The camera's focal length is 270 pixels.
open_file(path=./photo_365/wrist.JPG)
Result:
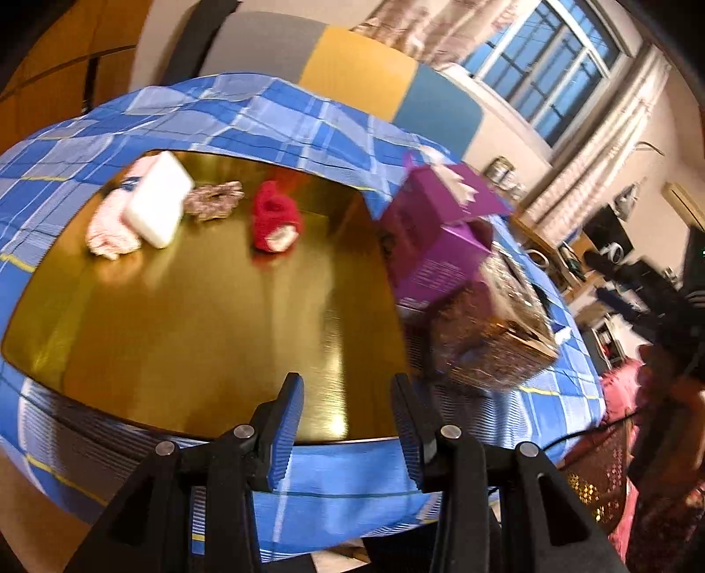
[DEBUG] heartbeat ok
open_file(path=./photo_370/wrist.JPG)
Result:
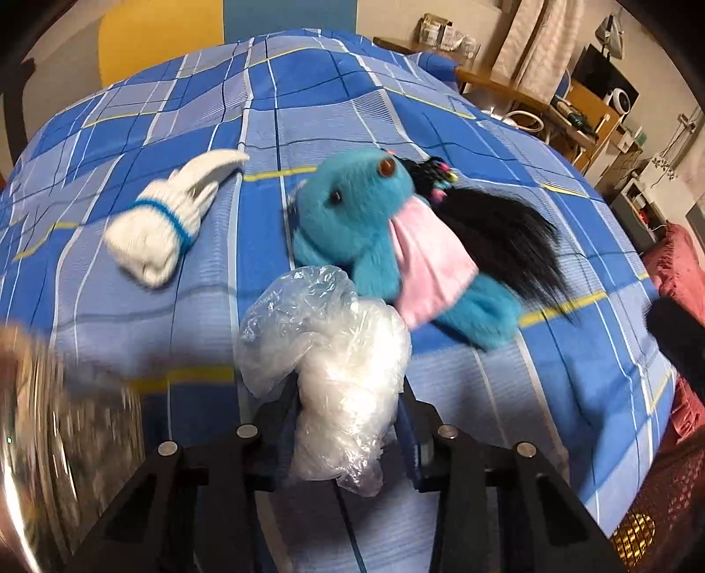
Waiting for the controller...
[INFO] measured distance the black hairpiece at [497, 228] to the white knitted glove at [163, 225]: 20 cm
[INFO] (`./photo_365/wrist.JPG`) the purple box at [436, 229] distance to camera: 18 cm
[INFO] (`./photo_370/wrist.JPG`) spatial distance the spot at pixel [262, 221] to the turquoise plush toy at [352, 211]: 8 cm
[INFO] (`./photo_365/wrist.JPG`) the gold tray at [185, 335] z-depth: 17 cm
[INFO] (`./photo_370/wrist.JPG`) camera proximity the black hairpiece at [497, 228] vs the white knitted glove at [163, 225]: the white knitted glove
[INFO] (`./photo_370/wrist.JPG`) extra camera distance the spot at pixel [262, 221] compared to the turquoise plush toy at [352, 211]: 5 cm
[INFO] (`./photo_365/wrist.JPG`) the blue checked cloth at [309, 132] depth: 53 cm
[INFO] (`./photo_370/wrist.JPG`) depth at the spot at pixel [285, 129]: 23 cm
